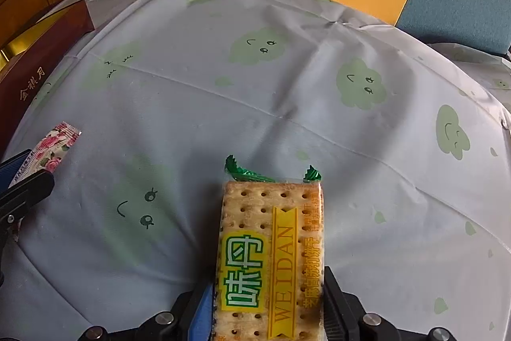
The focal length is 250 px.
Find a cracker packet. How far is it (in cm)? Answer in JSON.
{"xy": [267, 310], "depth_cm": 9.5}
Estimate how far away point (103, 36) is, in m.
0.179
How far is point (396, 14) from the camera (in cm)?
50.0
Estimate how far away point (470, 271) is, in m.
0.128
